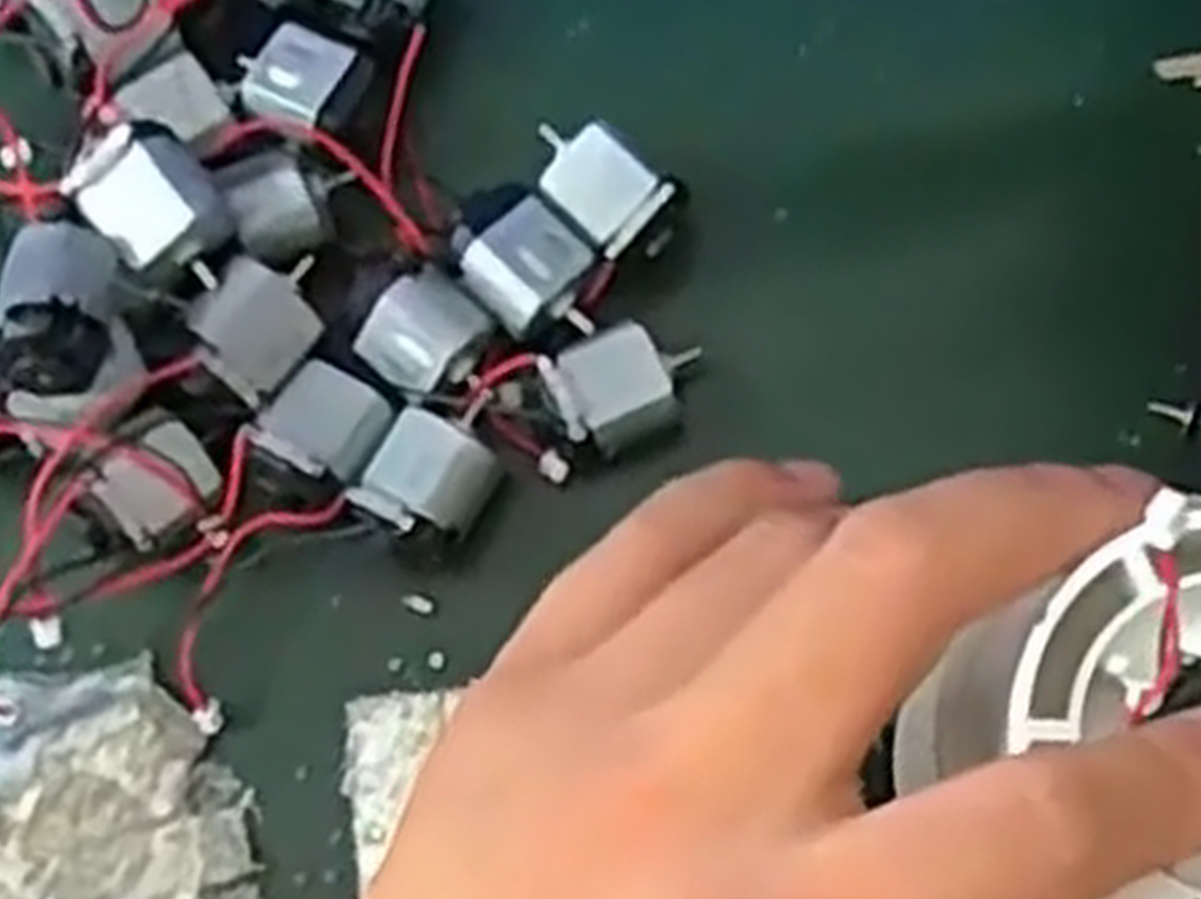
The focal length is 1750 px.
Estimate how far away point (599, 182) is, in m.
0.289
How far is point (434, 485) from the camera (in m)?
0.281
